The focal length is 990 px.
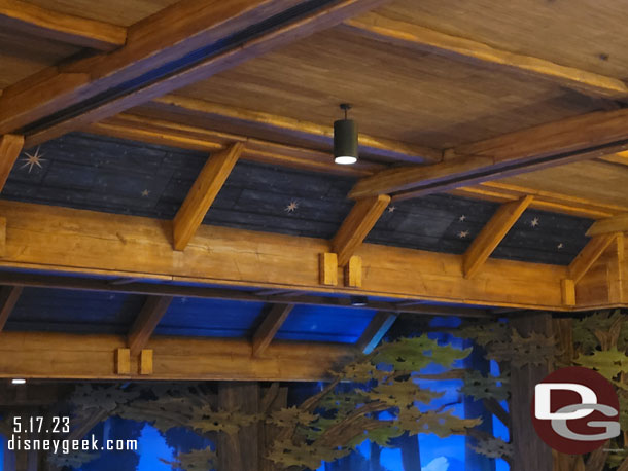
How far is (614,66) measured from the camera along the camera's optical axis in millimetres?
4645

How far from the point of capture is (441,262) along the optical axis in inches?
296

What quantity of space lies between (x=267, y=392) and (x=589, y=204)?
3.14 m

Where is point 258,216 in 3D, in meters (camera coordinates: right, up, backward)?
(-0.36, 0.12, -6.45)

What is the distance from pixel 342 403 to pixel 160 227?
336cm

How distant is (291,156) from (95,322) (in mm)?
2307

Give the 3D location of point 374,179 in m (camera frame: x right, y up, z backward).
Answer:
(0.40, 0.37, -6.51)

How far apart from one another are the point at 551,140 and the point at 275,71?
66.0 inches

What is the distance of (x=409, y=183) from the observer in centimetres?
622

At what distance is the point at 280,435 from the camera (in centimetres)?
850

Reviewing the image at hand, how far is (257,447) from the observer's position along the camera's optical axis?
8.38m

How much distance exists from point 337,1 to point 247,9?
1.03ft

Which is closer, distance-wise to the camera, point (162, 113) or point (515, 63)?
point (515, 63)

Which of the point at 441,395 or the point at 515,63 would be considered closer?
the point at 515,63

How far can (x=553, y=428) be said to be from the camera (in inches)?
326

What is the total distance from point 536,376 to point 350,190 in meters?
2.84

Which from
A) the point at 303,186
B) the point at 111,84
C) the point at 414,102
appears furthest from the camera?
the point at 303,186

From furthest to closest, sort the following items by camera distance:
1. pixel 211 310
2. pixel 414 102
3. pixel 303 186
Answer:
pixel 211 310 > pixel 303 186 > pixel 414 102

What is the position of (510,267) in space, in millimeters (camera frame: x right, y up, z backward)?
(1594, -264, -8008)

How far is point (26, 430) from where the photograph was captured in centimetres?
991

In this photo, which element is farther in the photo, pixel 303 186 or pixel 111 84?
pixel 303 186

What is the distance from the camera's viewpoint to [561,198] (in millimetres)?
7410

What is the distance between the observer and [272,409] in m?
8.55
